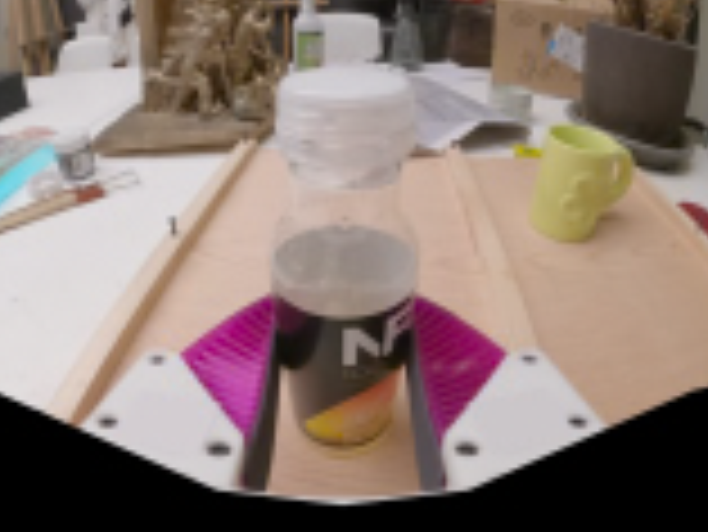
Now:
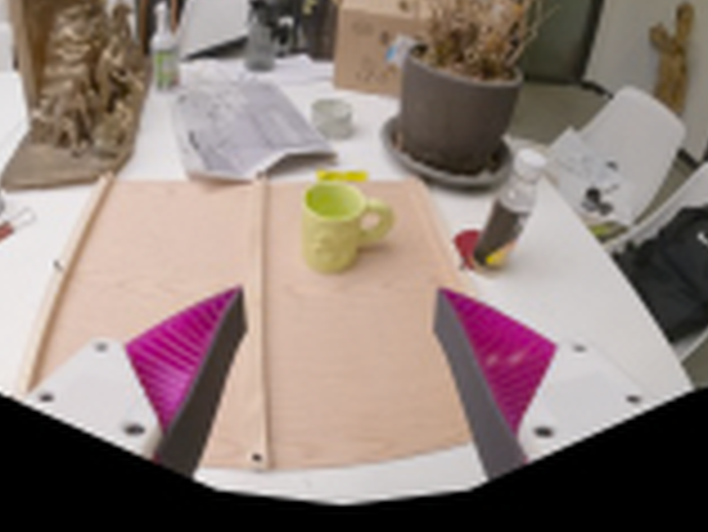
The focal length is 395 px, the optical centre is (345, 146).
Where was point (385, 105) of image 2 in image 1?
[550, 102]
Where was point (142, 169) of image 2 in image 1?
[293, 140]
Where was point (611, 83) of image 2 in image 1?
out of view
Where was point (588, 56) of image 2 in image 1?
[688, 92]
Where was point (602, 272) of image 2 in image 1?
out of view
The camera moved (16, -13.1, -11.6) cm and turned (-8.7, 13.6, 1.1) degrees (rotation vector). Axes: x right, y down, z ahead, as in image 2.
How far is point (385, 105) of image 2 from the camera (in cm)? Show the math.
Same point in image 1: (550, 102)
Lens distortion: too large to triangulate
Depth: about 97.5 cm
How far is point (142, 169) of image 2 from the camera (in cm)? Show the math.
Same point in image 1: (293, 140)
Lens distortion: too large to triangulate
Depth: about 65.0 cm
